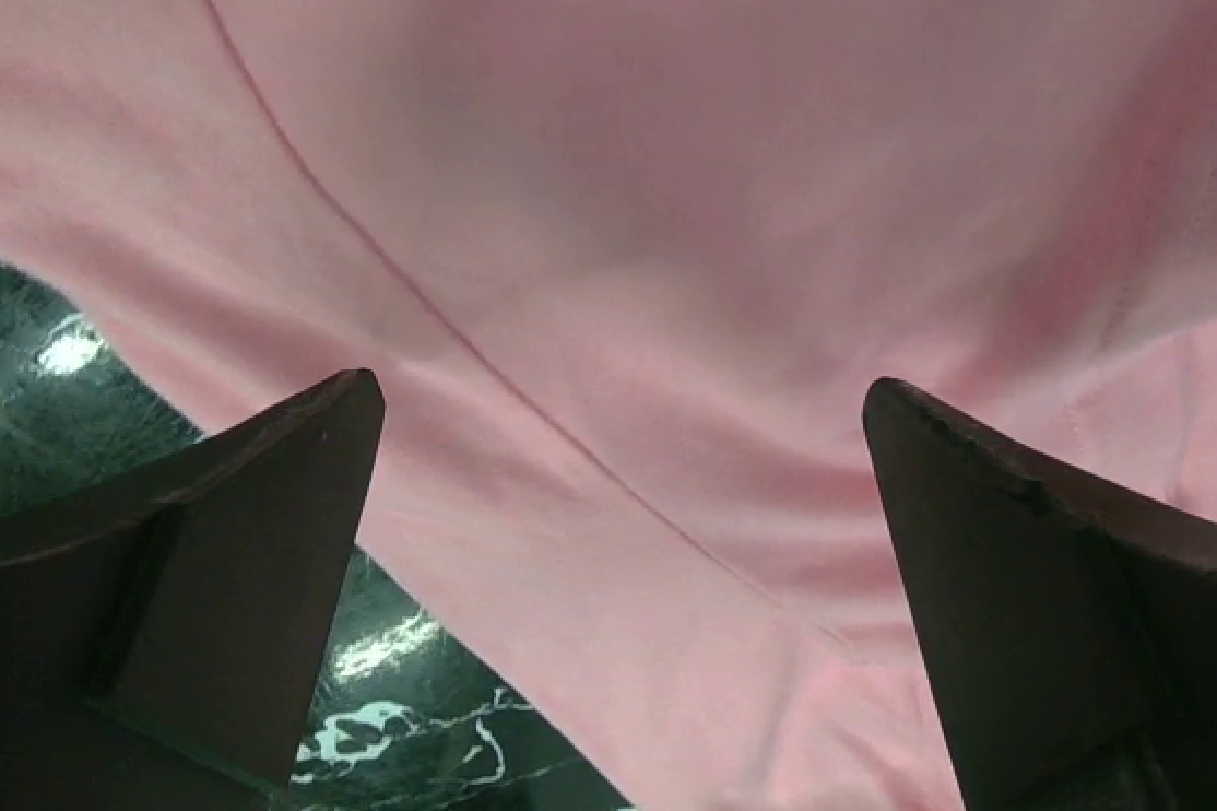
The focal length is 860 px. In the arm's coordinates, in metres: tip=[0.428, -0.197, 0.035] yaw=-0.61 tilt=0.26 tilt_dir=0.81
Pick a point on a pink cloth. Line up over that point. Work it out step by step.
Pink cloth: at (645, 106)
Where the gripper would land: (619, 341)
Gap right in the picture ≈ 0.003 m
Gap up in the picture ≈ 0.048 m
Picture right, in the arm's axes = (cos(yaw), sin(yaw)) = (cos(-0.61), sin(-0.61)) = (0.820, -0.573)
Picture up, in the arm's axes = (-sin(yaw), cos(yaw)) = (0.573, 0.820)
Move = gap right × picture right + gap up × picture up = 0.003 × (0.820, -0.573) + 0.048 × (0.573, 0.820) = (0.030, 0.038) m
Target = tip + move = (0.428, -0.197) + (0.030, 0.038) = (0.458, -0.159) m
Distance to move = √(0.030² + 0.038²) = 0.048 m
Lined up before the move (within 0.02 m)? 0.048 ≥ 0.02, so no
